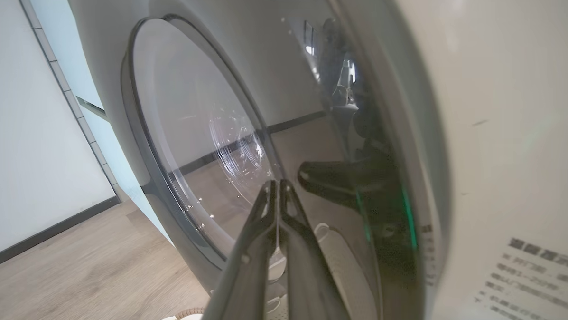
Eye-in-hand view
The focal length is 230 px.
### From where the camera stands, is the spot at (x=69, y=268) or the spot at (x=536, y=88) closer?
The spot at (x=536, y=88).

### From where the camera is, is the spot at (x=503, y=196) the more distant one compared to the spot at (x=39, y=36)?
Nope.

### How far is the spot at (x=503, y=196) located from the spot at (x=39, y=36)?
Approx. 118.0 cm.

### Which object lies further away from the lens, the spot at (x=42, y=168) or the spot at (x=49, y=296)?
The spot at (x=42, y=168).

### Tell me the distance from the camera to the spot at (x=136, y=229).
Approx. 89.1 cm.

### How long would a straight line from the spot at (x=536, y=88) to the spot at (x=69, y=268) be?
Approx. 112.4 cm.

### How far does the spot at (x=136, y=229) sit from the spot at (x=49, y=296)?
Approx. 30.7 cm.

